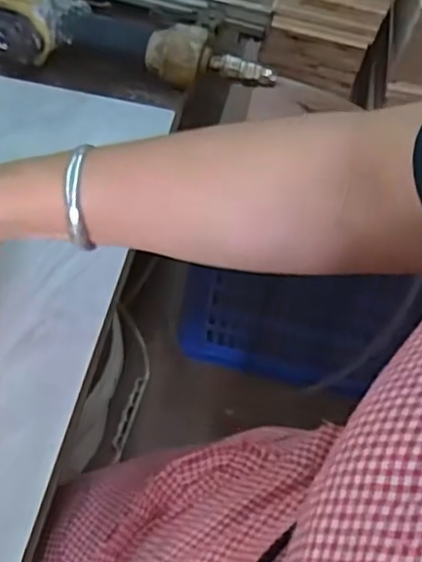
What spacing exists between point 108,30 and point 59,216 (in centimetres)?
27.8

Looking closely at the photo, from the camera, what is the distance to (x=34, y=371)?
429 millimetres

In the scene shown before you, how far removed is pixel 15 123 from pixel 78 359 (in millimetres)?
214

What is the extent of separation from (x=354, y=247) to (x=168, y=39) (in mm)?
297

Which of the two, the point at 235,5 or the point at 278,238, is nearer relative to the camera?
the point at 278,238

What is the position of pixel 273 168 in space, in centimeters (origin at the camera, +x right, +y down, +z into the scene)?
(3.0, -5.5, 33.2)

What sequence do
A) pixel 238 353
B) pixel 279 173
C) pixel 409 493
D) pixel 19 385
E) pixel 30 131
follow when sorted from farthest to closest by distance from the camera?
pixel 238 353
pixel 30 131
pixel 19 385
pixel 279 173
pixel 409 493

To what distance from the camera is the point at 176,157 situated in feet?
1.151

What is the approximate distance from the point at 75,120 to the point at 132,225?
21.7 centimetres

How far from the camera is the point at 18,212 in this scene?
0.364 metres

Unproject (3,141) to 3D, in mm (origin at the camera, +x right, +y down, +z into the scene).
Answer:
(-165, -110, 523)

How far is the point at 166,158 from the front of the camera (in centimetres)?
35.4

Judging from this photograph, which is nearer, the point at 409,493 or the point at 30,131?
the point at 409,493

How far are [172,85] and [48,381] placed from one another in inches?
11.32

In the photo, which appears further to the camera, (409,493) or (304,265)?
(304,265)

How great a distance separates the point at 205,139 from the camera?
350 mm

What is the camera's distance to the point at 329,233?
1.098ft

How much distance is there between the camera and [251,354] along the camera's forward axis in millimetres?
1194

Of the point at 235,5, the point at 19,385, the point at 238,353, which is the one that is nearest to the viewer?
the point at 19,385

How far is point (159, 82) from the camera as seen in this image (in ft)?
1.909

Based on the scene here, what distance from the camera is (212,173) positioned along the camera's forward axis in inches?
13.38

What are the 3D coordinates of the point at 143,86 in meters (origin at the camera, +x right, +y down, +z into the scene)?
(-0.060, -0.173, 0.590)

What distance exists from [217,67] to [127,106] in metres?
0.084
